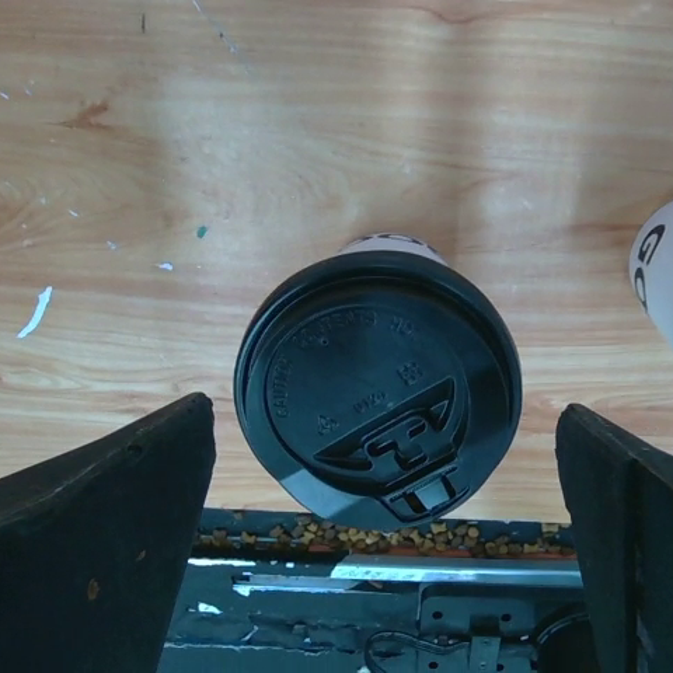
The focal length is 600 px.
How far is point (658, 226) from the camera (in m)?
0.256
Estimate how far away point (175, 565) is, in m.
0.123
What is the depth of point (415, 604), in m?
0.358
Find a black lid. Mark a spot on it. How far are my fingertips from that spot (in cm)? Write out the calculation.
Where the fingertips would meet: at (383, 406), depth ≈ 14.9 cm
Black lid: at (377, 368), depth ≈ 16.9 cm
Ahead = object depth - fingertip depth = 16.9 - 14.9 = 2.0 cm
Right of the fingertips ≈ -0.2 cm
Down from the fingertips ≈ -0.8 cm
Distance = sqrt(ahead^2 + right^2 + down^2) = sqrt(2.0^2 + (-0.2)^2 + (-0.8)^2) = 2.2 cm
